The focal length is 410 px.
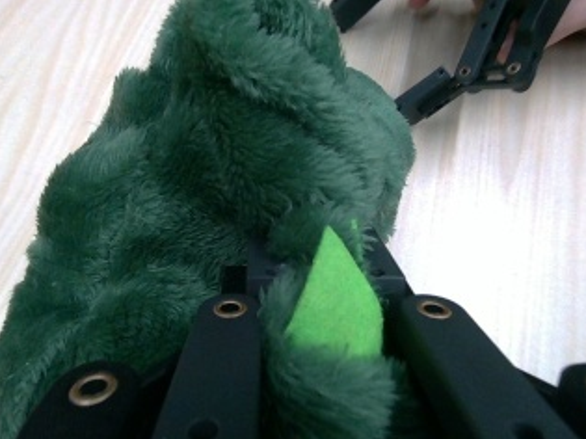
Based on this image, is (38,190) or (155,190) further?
(38,190)

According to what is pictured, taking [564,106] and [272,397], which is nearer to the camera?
[272,397]

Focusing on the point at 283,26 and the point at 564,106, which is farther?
the point at 564,106

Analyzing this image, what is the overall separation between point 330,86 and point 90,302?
0.078m

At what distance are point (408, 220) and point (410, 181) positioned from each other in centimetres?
2.5

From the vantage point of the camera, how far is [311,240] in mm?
84

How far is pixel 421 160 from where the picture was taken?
24.1 centimetres

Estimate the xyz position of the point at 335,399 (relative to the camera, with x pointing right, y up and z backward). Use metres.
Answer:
(0.007, -0.028, -0.063)

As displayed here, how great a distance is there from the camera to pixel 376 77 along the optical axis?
10.52 inches

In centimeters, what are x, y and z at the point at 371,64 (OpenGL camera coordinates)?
(5.2, 10.4, -27.2)

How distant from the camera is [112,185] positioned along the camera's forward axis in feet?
0.330

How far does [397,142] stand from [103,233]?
0.271ft

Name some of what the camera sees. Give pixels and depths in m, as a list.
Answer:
- plush toy (203, 199): 0.096 m

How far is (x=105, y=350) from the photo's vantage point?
85 millimetres

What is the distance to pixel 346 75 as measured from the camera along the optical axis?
0.106 meters

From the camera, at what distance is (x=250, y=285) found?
0.084 metres

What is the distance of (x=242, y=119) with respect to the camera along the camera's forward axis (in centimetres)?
8.9

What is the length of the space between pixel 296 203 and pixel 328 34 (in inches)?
1.61
